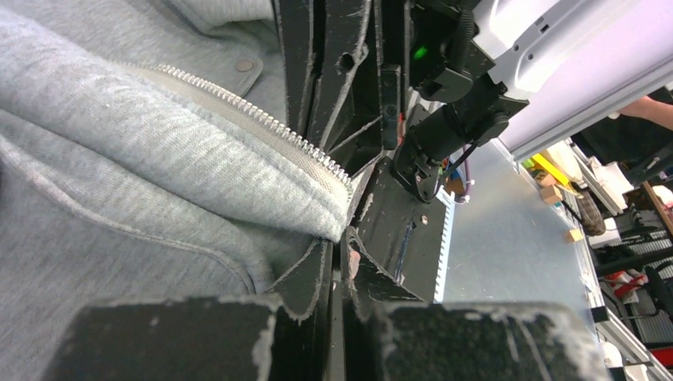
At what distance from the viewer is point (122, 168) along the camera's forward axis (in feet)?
0.371

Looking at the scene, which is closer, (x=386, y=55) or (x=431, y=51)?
(x=386, y=55)

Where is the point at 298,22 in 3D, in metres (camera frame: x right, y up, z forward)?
(-0.022, 0.084, 0.170)

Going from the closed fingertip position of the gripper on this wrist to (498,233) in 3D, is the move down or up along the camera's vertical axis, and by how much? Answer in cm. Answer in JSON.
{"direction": "down", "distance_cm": 4.7}

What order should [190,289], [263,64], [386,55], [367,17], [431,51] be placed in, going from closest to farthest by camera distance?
[190,289]
[367,17]
[386,55]
[431,51]
[263,64]

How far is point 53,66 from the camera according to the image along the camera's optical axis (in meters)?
0.108

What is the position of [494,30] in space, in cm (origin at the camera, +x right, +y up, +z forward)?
(12.2, 12.9, 27.2)

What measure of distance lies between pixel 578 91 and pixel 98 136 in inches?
32.22

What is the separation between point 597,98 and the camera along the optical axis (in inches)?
27.34

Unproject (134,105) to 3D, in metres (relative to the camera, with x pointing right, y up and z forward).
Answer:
(-0.065, 0.027, 0.107)

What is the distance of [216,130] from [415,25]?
215 mm

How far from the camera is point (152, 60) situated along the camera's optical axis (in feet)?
0.870

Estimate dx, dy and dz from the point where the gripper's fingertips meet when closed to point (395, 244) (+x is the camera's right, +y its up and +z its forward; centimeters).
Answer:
(5.9, -3.7, 21.5)

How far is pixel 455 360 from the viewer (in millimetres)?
30

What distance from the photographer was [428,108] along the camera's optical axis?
58.3 centimetres

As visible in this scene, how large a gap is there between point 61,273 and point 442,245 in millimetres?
368

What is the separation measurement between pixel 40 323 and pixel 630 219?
13.808 feet

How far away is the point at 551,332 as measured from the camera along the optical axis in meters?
0.032

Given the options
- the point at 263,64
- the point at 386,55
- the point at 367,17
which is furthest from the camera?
the point at 263,64

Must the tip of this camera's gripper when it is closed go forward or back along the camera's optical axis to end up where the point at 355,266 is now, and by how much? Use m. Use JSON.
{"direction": "back", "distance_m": 0.050}

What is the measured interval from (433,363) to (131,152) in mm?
111

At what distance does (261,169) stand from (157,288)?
2.47 inches

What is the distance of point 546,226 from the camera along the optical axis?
2.274 feet

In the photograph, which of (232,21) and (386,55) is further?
(232,21)

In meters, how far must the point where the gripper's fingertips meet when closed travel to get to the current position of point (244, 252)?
0.042

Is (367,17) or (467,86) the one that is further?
(467,86)

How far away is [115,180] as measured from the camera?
0.368 feet
